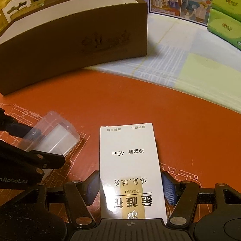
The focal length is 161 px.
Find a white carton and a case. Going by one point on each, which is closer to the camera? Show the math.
White carton: pixel (128, 155), depth ≈ 14.1 cm
Case: pixel (55, 138), depth ≈ 18.5 cm
Compare the depths: 14.1 < 18.5
Answer: white carton
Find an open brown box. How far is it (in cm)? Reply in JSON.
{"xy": [67, 47], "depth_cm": 23.9}
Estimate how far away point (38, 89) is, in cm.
27.2
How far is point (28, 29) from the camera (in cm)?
33.9
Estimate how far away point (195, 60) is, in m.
0.292
